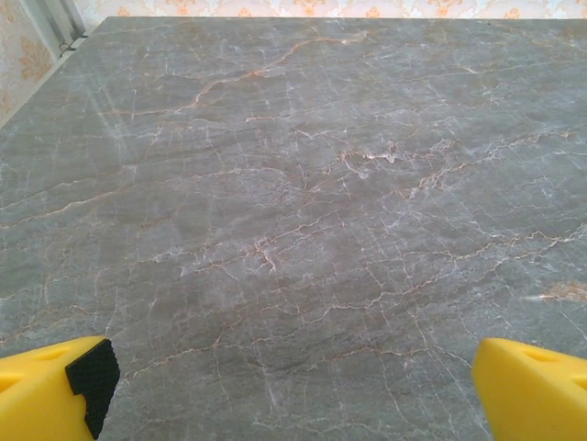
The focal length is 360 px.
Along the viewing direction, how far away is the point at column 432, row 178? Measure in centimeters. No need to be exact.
Roughly 23cm
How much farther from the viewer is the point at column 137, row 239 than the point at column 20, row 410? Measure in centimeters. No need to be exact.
Roughly 15cm
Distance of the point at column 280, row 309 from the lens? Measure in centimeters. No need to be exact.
Roughly 18cm
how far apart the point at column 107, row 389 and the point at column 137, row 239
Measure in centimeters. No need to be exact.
Roughly 13cm
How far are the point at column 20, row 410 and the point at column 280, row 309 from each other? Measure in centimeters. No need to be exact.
Roughly 12cm
